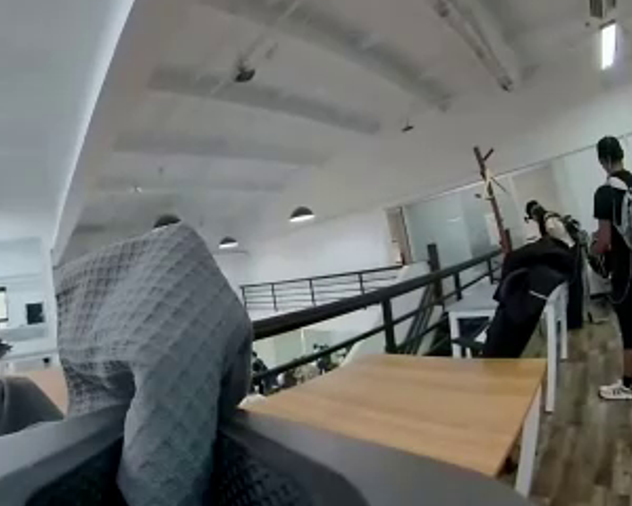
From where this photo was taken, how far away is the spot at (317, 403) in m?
about 1.23 m
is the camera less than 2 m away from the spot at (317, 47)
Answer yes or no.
no
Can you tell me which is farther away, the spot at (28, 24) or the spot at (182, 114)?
the spot at (182, 114)
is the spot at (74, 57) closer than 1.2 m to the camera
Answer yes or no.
no
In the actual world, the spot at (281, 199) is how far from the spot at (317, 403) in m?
about 6.79 m
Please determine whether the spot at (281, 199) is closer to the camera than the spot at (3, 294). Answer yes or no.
no
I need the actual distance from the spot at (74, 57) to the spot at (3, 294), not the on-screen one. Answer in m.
about 4.22 m
